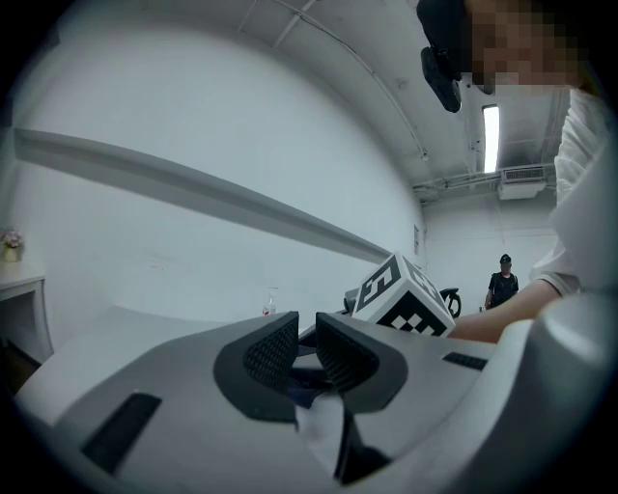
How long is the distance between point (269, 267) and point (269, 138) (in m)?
0.79

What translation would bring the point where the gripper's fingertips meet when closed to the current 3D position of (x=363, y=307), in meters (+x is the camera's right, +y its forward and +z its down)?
(0.038, 0.001, -0.002)

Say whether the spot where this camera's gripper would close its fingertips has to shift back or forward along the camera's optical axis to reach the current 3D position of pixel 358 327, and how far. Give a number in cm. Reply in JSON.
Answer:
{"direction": "back", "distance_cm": 2.7}

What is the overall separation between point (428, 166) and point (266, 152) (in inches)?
96.88

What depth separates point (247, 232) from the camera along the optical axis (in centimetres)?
80.6

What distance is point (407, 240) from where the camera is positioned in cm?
200.2

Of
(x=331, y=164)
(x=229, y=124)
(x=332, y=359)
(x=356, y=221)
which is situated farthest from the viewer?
(x=356, y=221)

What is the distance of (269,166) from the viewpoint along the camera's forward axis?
0.74 metres

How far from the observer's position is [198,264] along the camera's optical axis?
2.113 ft

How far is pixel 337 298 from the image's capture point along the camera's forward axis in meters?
1.23

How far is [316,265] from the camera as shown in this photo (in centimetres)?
109.9

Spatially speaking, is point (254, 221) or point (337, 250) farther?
point (337, 250)

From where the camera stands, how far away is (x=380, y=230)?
1.46m

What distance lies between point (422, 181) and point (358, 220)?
2.25m

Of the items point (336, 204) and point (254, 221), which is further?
point (336, 204)

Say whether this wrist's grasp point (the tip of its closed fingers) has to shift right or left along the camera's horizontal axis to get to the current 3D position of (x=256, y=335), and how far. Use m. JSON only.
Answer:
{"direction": "left", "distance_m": 0.038}

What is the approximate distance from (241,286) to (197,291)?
0.797 feet

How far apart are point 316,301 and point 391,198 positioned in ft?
5.15

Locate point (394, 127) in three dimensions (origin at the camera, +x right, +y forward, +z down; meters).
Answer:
(1.180, 1.499, -1.609)

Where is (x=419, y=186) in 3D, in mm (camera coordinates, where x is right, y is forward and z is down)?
(2183, 2340, -1148)

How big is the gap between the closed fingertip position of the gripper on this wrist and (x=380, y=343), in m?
0.06

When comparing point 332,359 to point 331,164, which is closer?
point 332,359

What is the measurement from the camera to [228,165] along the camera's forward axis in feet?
1.99

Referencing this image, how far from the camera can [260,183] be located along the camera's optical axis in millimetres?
709

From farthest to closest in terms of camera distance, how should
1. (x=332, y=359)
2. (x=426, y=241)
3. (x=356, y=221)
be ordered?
(x=426, y=241), (x=356, y=221), (x=332, y=359)

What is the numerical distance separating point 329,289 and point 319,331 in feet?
3.71

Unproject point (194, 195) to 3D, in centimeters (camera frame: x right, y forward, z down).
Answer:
(-59.5, 62.9, -26.1)
